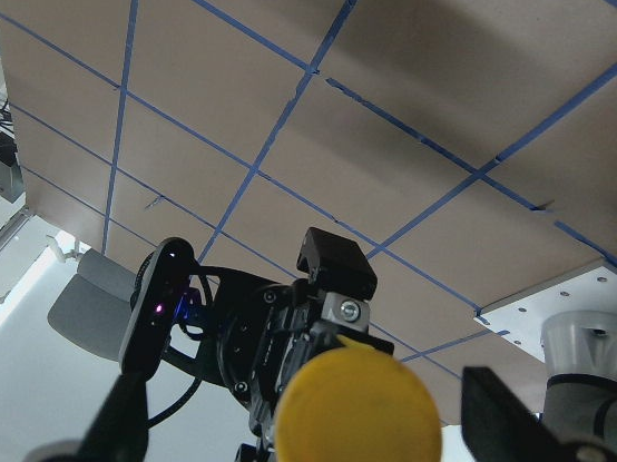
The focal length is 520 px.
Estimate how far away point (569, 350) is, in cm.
69.4
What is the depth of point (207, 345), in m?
0.316
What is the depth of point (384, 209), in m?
0.750
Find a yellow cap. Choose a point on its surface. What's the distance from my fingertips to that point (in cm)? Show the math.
Where the fingertips would meet: at (302, 384), depth ≈ 16.0 cm
Yellow cap: at (353, 405), depth ≈ 12.5 cm
Forward = object depth - fingertip depth = 12.5 - 16.0 = -3.5 cm
Right of the fingertips ≈ 1.0 cm
Down from the fingertips ≈ -0.8 cm
Distance = √(forward² + right² + down²) = √((-3.5)² + 1.0² + (-0.8)²) = 3.7 cm
